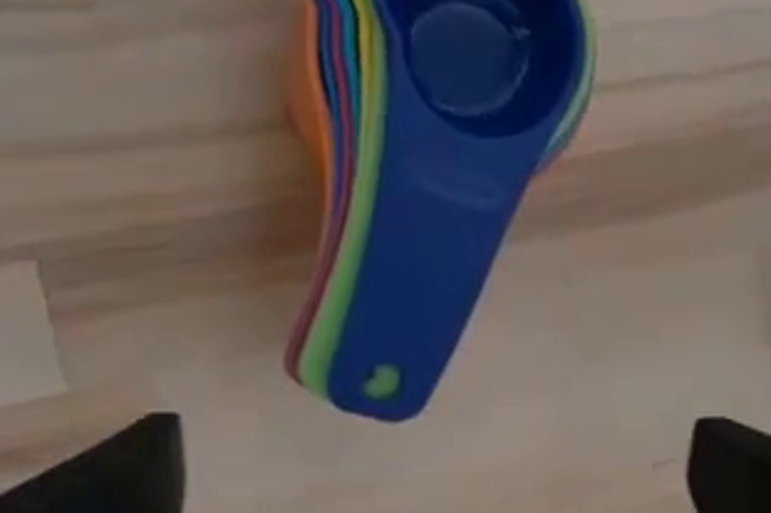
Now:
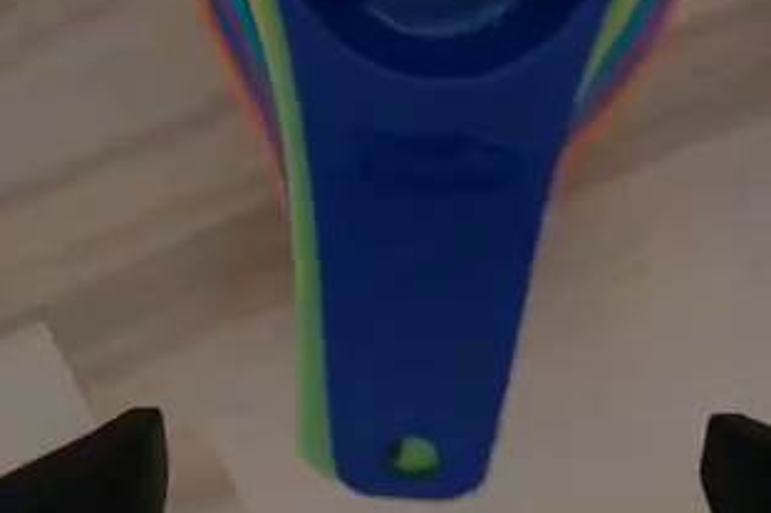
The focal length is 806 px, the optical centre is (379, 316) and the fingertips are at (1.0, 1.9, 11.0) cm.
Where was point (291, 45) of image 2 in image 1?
[387, 91]
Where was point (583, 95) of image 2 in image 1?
[536, 168]
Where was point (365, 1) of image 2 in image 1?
[423, 79]
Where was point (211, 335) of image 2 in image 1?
[177, 301]
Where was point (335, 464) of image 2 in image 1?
[328, 381]
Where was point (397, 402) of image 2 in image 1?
[386, 340]
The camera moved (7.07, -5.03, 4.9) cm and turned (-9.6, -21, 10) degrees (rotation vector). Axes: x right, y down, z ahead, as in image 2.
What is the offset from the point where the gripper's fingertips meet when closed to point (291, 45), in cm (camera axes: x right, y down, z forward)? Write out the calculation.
In image 1: (387, 91)
Lens distortion: small
Without the rotation = (387, 91) rotated by (9.6, 21, -10) degrees = (648, -111)
Parallax in x = 648 − 291 = 357 px
Pixels from centre = 648 − 379 = 269 px
Depth = (focal length × move right − pixels from centre × move ahead) ÷ parallax = (806 × 7.07 − 269 × 4.9) ÷ 357 = (5698.42 − 1318.1) ÷ 357 = 4380.32 ÷ 357 = 12.3 cm
Right of the camera = (x − centre x) × depth ÷ focal length = (291 − 379) × 12.3 ÷ 806 = -1.3 cm
Down from the camera = (y − centre y) × depth ÷ focal length = (45 − 316) × 12.3 ÷ 806 = -4.1 cm
From the fingertips = (right, down, depth) − fingertips = (-1.3, -4.1, 12.3) − (1.0, 1.9, 11.0) = (-2.3, -6.0, 1.3) cm
Between the fingers? no
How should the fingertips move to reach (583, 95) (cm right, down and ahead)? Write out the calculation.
In image 1: (536, 168)
Lens distortion: small
Without the rotation = (536, 168) rotated by (9.6, 21, -10) degrees = (851, -74)
Parallax in x = 851 − 583 = 268 px
Pixels from centre = 851 − 379 = 472 px
Depth = (focal length × move right − pixels from centre × move ahead) ÷ parallax = (806 × 7.07 − 472 × 4.9) ÷ 268 = (5698.42 − 2312.8) ÷ 268 = 3385.62 ÷ 268 = 12.6 cm
Right of the camera = (x − centre x) × depth ÷ focal length = (583 − 379) × 12.6 ÷ 806 = 3.2 cm
Down from the camera = (y − centre y) × depth ÷ focal length = (95 − 316) × 12.6 ÷ 806 = -3.5 cm
From the fingertips = (right, down, depth) − fingertips = (3.2, -3.5, 12.6) − (1.0, 1.9, 11.0) = (2.2, -5.4, 1.6) cm
Between the fingers? no
